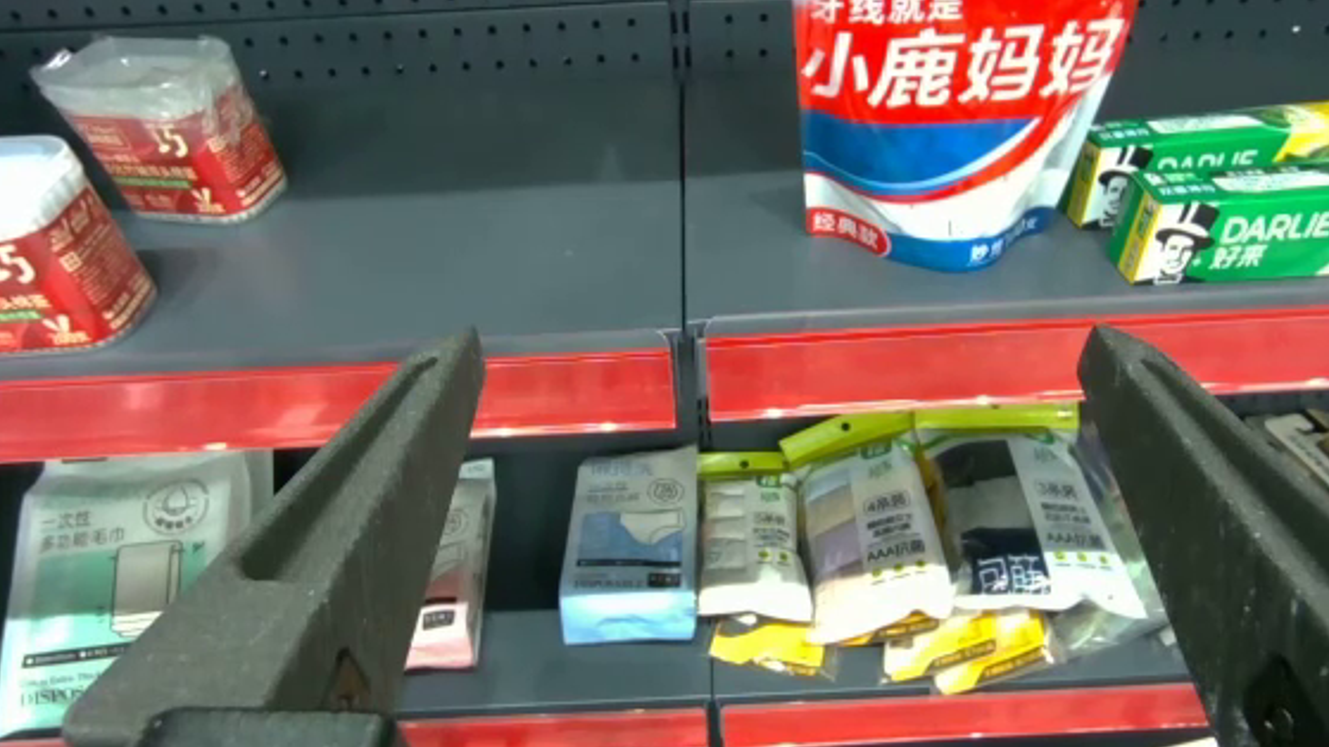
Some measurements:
Determine whether the back tub at <165, 117> is narrower than 20 centimeters.
Yes.
Give me the depth of the blue-red pouch at <971, 96>. Tell me briefly.
I'd say 34.0 centimeters.
